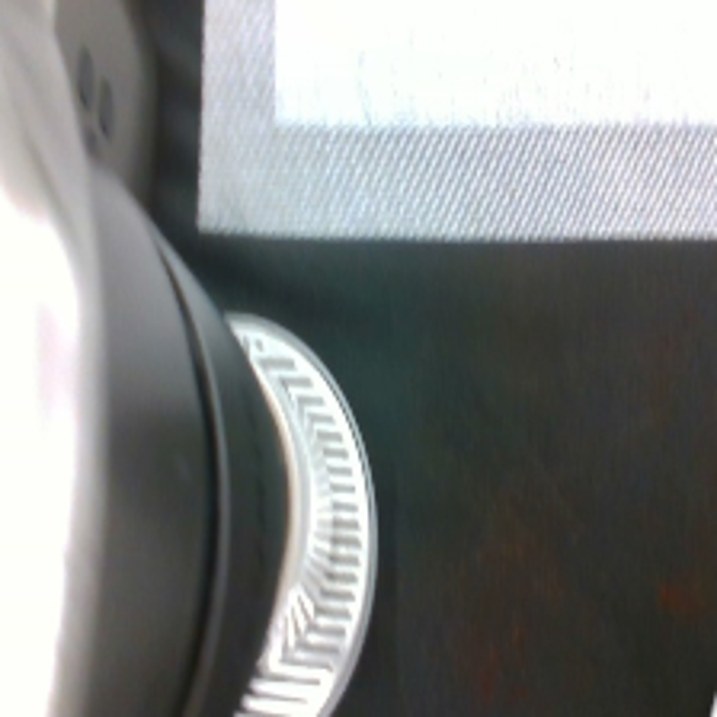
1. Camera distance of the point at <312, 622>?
about 38.6 cm
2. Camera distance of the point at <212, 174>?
about 44.1 cm
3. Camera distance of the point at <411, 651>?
about 40.6 cm
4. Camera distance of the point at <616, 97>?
about 43.4 cm
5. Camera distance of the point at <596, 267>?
about 42.3 cm
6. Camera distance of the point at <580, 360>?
about 41.8 cm
